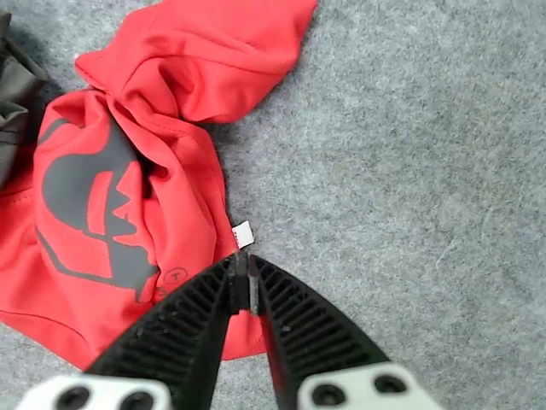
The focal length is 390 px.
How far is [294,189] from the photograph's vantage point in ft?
0.742

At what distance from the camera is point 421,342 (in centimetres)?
24.7

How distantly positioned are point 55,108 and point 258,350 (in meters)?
0.171

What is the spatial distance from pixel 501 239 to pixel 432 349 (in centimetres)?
8.1

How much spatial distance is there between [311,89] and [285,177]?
2.00 inches

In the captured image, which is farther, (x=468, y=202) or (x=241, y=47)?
(x=468, y=202)

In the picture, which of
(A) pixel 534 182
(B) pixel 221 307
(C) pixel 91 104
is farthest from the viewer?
(A) pixel 534 182

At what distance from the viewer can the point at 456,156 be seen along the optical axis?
22.3 centimetres

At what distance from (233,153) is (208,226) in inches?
1.99

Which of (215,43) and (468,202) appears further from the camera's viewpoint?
(468,202)

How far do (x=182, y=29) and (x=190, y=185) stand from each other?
71 mm

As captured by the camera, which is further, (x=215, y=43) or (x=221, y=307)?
(x=215, y=43)

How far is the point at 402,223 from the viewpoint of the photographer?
0.231 m

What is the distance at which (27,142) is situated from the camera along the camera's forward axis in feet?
0.691

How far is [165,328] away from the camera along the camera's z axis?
3.69 inches

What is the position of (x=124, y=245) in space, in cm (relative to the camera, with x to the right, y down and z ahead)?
(-6.5, 2.1, 18.2)

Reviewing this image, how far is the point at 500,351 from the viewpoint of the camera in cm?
24.7

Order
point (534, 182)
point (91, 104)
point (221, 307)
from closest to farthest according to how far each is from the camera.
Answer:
point (221, 307), point (91, 104), point (534, 182)

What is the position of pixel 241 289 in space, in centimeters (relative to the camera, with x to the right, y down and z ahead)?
(-0.7, 2.8, 12.3)

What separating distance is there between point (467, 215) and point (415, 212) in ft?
0.100

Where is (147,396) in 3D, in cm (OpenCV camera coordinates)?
(-2.1, 3.6, 7.2)

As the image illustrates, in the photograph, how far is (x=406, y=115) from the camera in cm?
21.8

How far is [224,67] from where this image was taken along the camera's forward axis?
0.177 meters
